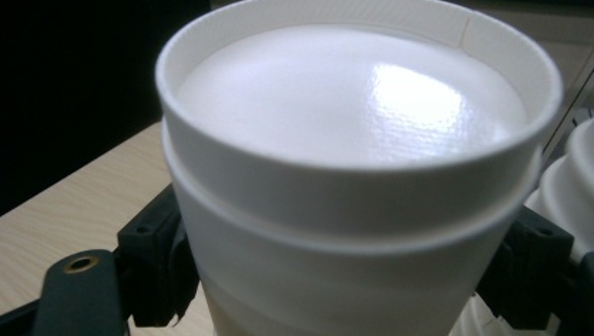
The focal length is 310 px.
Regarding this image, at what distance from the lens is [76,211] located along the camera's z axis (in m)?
0.414

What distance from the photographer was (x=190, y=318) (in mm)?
300

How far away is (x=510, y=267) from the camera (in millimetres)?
70

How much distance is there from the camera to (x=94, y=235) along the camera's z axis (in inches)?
15.00

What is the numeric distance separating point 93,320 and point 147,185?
443mm

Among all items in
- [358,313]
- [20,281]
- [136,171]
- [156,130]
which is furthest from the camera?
[156,130]

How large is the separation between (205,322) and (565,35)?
1.497 metres

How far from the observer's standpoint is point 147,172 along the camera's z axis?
18.66 inches

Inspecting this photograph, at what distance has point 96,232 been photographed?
38.5cm

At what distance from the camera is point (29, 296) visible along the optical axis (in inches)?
12.65

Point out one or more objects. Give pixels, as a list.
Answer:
- white paper cup (351, 174)

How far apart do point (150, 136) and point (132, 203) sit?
6.72 inches

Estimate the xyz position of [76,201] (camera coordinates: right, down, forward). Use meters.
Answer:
(-0.308, 0.047, 0.428)

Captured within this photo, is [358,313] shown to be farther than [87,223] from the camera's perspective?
No

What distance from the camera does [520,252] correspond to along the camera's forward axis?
6.9 cm

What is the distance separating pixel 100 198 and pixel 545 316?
1.614 ft

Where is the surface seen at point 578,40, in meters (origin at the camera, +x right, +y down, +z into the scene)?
(1.020, -0.461, 1.120)
